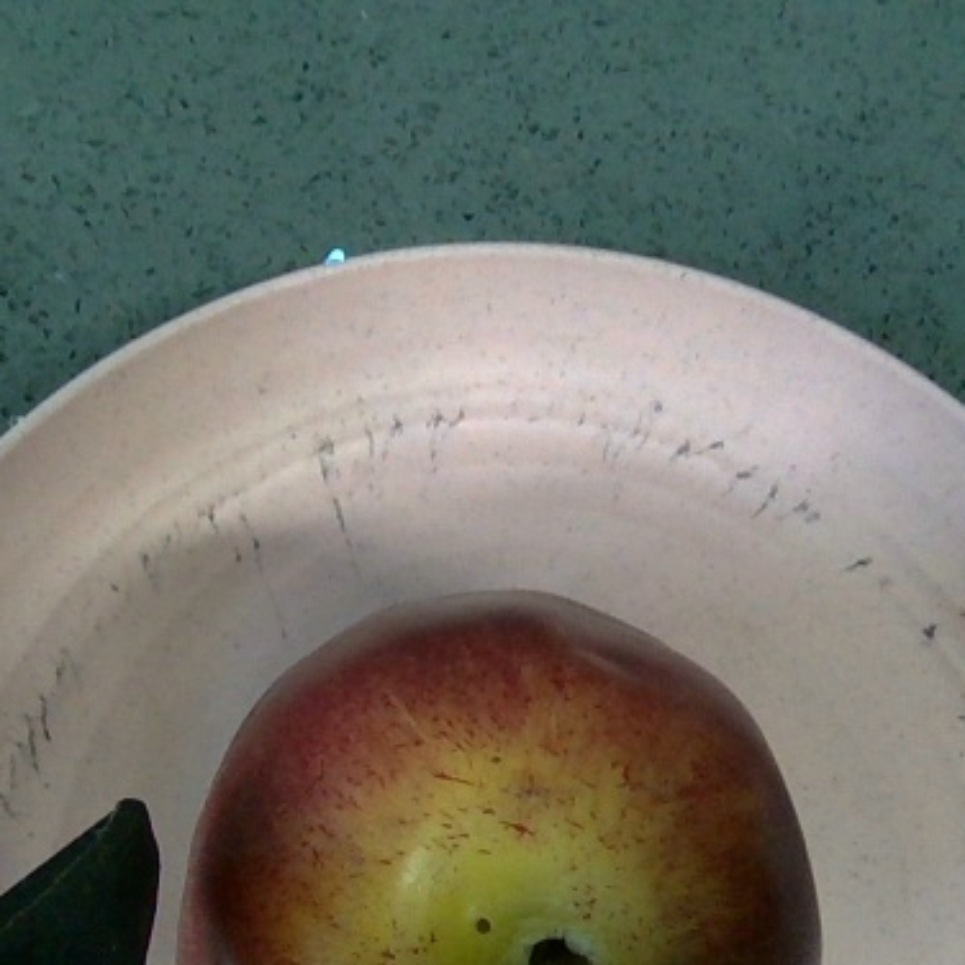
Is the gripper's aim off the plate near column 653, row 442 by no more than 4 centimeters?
Yep.
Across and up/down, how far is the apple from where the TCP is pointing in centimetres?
You'd go 0.6 centimeters to the left and 0.4 centimeters down.
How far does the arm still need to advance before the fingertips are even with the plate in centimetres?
Looks like 11.2 centimeters.
